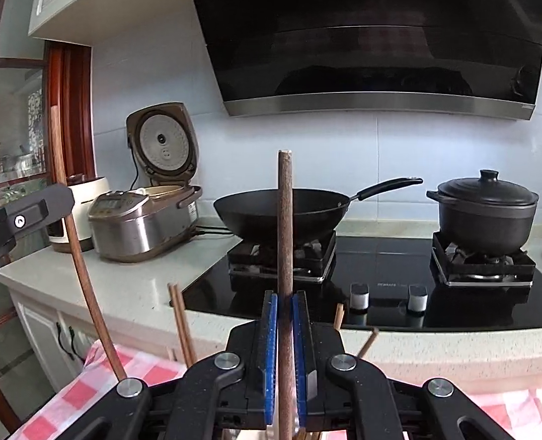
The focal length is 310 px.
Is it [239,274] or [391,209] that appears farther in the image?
[391,209]

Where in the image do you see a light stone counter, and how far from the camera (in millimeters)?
[508, 345], 338 millimeters

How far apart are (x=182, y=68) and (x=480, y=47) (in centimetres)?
93.8

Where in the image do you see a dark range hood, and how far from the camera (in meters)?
(372, 8), 0.568 meters

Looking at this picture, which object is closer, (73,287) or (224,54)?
(73,287)

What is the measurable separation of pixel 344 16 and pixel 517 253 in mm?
656

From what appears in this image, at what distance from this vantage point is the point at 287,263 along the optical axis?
0.133 metres

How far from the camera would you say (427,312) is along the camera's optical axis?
18.33 inches

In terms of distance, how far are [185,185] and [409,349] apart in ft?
2.729

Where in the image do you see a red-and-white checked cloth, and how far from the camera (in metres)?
(80, 400), 0.402 metres

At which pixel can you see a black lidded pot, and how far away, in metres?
(483, 214), 0.477 metres

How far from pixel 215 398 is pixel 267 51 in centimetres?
80.5

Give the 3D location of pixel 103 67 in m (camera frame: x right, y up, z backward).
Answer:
(-0.730, 0.659, -1.088)

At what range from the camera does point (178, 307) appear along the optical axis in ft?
0.934

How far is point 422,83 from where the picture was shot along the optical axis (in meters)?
0.665

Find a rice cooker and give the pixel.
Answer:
[141, 224]

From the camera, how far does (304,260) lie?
632 mm

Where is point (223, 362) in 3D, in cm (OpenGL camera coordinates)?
(-1.3, -3.7, -7.5)

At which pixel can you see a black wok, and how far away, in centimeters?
[252, 214], 58.5 centimeters

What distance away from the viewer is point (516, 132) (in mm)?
705

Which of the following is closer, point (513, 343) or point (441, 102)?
point (513, 343)

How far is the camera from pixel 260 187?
3.315ft

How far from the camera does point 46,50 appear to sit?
0.962 m
